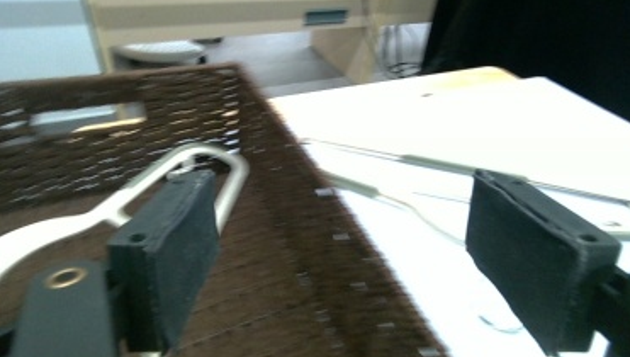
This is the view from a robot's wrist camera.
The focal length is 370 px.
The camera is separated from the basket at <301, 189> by 0.261 m.
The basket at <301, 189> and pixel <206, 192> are 0.171 m apart.
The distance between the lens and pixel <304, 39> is 2.316 m.
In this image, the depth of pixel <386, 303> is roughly 0.187 m.
